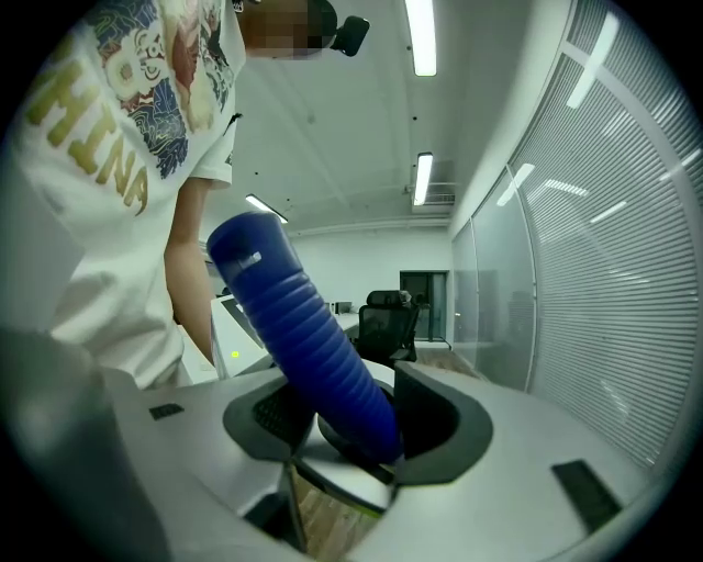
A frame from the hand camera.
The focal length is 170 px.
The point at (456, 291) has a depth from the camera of 345 cm.
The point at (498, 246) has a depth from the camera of 167 cm.
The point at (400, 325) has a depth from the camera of 146 cm.
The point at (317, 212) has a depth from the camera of 434 cm.
